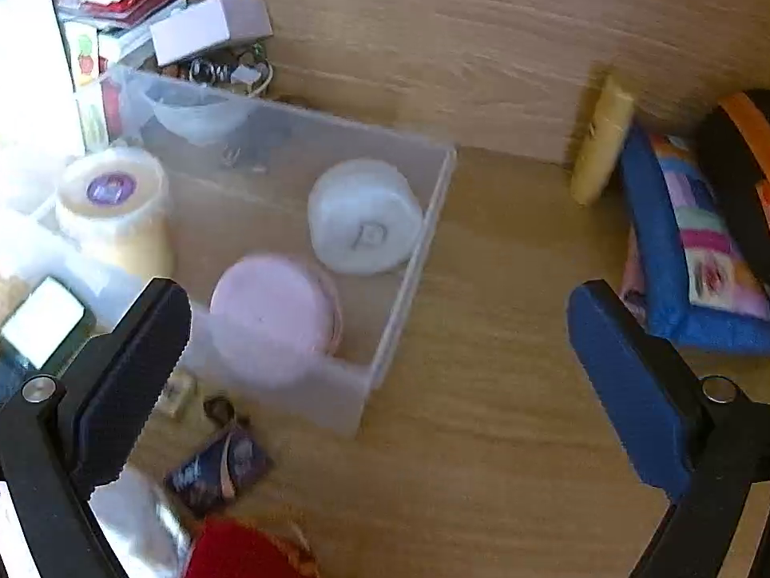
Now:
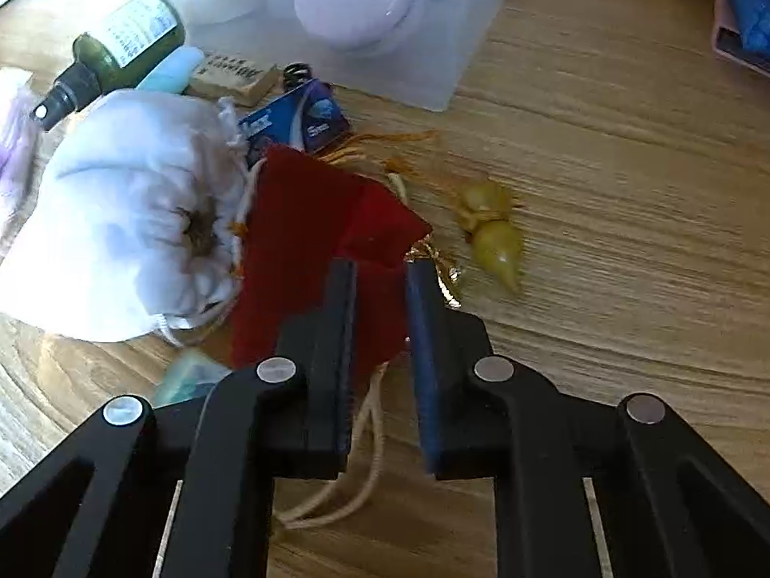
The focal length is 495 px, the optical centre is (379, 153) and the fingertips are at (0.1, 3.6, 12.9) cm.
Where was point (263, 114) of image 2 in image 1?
[192, 465]
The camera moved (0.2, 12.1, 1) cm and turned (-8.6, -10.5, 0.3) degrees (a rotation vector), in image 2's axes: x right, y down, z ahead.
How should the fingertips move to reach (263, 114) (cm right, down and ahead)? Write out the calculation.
Same point in image 1: (192, 465)
Lens distortion: too large to triangulate
Estimated depth ≈ 19.1 cm
Right of the camera = (x − centre x) × depth ÷ focal length = (263 − 379) × 19.1 ÷ 495 = -4.5 cm
Down from the camera = (y − centre y) × depth ÷ focal length = (114 − 153) × 19.1 ÷ 495 = -1.5 cm
From the fingertips = (right, down, depth) − fingertips = (-4.5, -1.5, 19.1) − (0.1, 3.6, 12.9) = (-4.6, -5.1, 6.2) cm
Between the fingers? no
